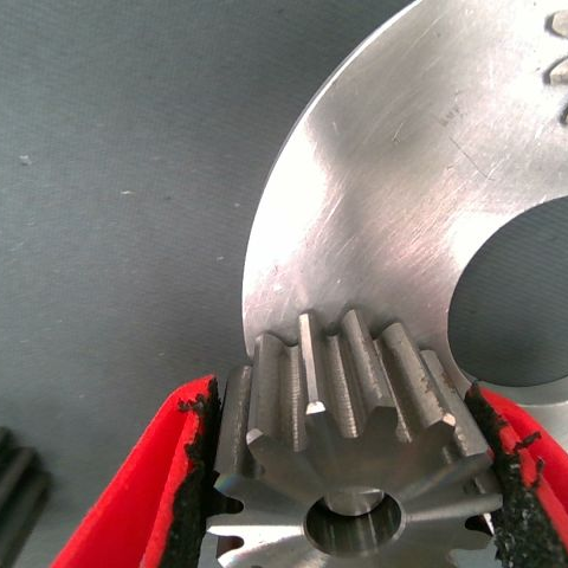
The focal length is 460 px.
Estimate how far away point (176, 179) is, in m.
0.090
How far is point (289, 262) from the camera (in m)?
0.091
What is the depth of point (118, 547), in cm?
5.8
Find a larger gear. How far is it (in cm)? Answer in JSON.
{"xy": [354, 462], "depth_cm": 7.2}
